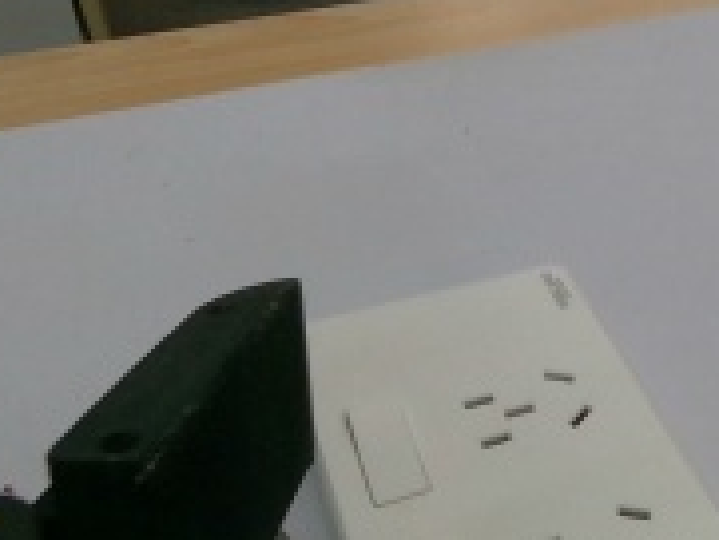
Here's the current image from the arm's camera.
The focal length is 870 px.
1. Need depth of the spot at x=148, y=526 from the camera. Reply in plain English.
The spot at x=148, y=526 sits about 7.1 centimeters away.
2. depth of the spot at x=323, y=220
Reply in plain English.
The camera is 31.8 centimeters from the spot at x=323, y=220.
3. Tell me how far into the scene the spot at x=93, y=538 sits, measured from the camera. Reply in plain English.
It's about 7.2 centimeters away.
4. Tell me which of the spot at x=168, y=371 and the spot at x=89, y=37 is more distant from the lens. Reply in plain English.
That would be the spot at x=89, y=37.
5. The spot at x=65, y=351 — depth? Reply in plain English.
Close to 28.1 centimeters.
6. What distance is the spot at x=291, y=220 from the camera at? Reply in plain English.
31.9 centimeters.
